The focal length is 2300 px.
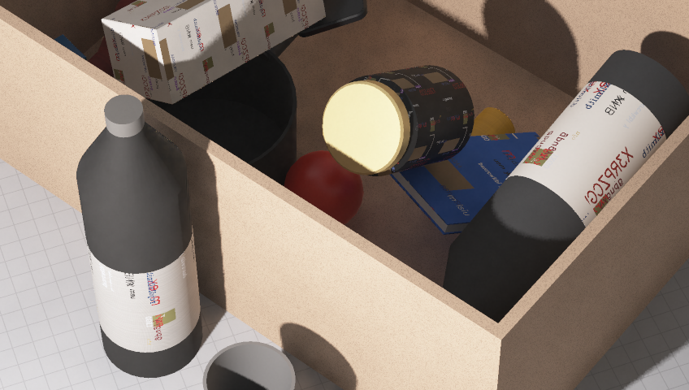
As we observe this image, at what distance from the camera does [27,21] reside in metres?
2.10

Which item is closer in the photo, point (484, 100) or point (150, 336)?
point (150, 336)

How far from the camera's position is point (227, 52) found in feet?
6.59

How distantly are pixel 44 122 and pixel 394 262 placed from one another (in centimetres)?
40.0

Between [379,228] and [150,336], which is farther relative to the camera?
[379,228]

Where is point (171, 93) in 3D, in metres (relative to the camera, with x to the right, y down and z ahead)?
(-0.149, -0.087, 1.968)

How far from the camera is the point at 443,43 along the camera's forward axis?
87.28 inches

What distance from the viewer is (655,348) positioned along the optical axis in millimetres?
2005

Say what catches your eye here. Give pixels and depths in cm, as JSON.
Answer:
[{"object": "jar", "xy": [398, 120], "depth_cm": 188.4}]

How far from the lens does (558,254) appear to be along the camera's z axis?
190.0 cm

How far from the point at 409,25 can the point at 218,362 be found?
487 mm

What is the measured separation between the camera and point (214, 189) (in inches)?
74.58

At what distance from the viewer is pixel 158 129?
74.45 inches

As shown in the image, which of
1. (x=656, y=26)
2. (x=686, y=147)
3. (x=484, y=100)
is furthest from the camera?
(x=484, y=100)

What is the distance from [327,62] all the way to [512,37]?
178 mm

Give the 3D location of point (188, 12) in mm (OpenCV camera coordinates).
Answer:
(-133, -156, 1966)

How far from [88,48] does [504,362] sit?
0.63m

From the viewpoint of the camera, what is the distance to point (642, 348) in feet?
6.58
